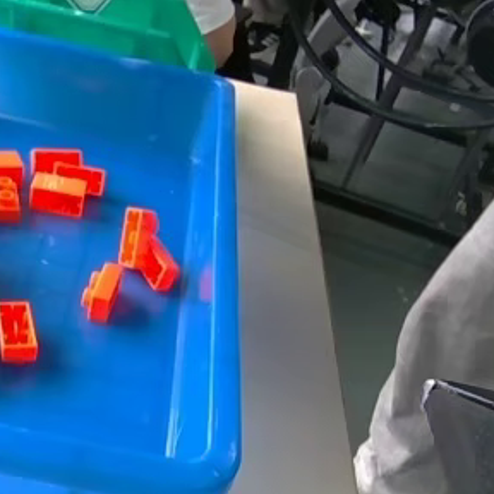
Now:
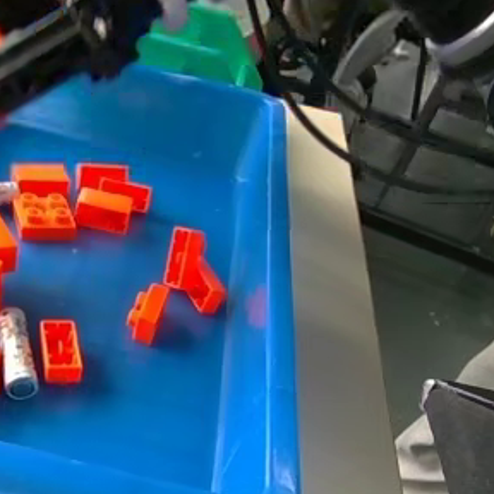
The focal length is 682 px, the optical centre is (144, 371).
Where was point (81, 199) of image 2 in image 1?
[35, 184]
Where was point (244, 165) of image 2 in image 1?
[197, 146]
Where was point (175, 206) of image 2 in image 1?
[129, 188]
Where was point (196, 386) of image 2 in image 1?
[150, 361]
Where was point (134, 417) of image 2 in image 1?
[90, 393]
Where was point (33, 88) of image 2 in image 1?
moved
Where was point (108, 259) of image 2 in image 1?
[64, 242]
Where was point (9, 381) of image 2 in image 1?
out of view
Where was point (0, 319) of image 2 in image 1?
out of view
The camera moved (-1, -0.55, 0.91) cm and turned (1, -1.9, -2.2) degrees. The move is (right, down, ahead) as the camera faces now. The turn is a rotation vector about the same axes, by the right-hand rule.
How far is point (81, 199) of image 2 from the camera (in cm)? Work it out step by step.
In image 1: (35, 184)
Lens distortion: small
Corrected for the turn = (35, 184) rotated by (-1, 1.9, 2.2) degrees = (65, 194)
Parallax in x = 65 - 81 = -16 px
Pixels from centre = 65 - 144 = -79 px
Depth = (focal length · move right - pixels from centre · move ahead) / parallax = (682 · (-1) - (-79) · 0.91) / (-16) = (-682 - (-71.89)) / (-16) = -610.11 / (-16) = 38.1 cm
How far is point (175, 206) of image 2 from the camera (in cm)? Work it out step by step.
In image 1: (129, 188)
Lens distortion: small
Corrected for the turn = (129, 188) rotated by (-1, 1.9, 2.2) degrees = (158, 201)
Parallax in x = 158 - 175 = -17 px
Pixels from centre = 158 - 144 = 14 px
Depth = (focal length · move right - pixels from centre · move ahead) / parallax = (682 · (-1) - 14 · 0.91) / (-17) = (-682 - 12.74) / (-17) = -694.74 / (-17) = 40.9 cm
